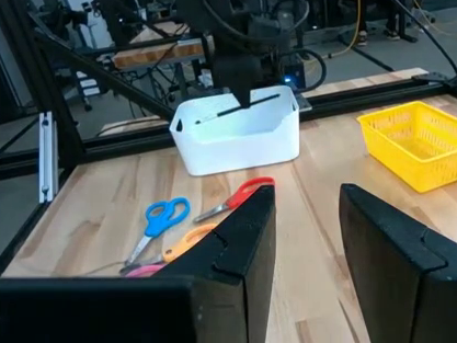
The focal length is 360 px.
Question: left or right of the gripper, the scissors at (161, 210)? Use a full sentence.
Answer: Relative to the end effector, the scissors at (161, 210) falls on the left.

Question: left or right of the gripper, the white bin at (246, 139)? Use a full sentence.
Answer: Relative to the end effector, the white bin at (246, 139) falls on the left.

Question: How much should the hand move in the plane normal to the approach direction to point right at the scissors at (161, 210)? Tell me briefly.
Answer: Move the gripper 17.1cm left and 20.0cm down.

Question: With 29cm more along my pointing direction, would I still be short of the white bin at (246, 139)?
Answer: yes

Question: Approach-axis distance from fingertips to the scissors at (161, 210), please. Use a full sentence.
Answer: The approach depth from the fingertips to the scissors at (161, 210) is about 32.3cm.

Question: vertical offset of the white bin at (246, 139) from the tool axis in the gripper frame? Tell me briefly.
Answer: It's 12.5cm down.

